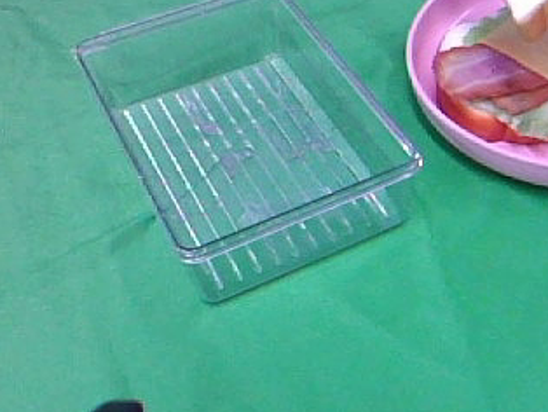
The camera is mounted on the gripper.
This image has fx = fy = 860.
* **shallower of the point at column 435, row 374 and the point at column 138, row 79:** The point at column 435, row 374.
* **shallower of the point at column 63, row 16 and the point at column 283, row 330:** The point at column 283, row 330.
* **shallower of the point at column 430, row 391 and the point at column 32, row 240:** The point at column 430, row 391.
* **d(the point at column 138, row 79, the point at column 283, row 330):** 21 centimeters.
* **the point at column 430, row 379 observed depth:** 40 centimeters.
* **the point at column 430, row 379–the point at column 63, row 16 distance:** 39 centimeters.
